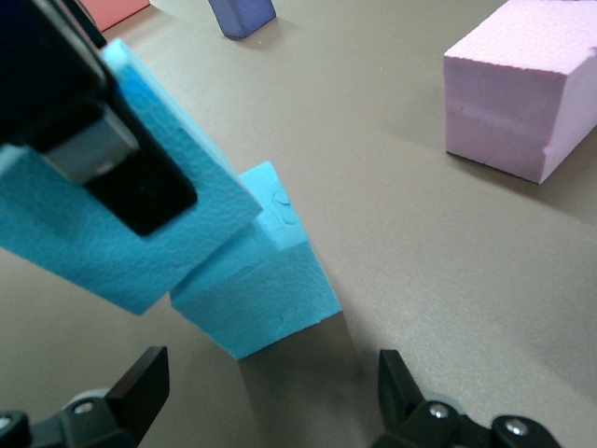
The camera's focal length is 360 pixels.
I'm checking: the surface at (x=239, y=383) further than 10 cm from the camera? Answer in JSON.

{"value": true}

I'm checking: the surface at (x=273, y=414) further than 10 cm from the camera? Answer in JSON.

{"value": true}

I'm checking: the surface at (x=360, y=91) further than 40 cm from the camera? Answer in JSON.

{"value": false}

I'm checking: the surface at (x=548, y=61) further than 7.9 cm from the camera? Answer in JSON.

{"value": true}

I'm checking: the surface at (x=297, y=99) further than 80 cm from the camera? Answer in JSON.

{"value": false}

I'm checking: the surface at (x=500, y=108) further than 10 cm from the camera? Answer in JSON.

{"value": true}

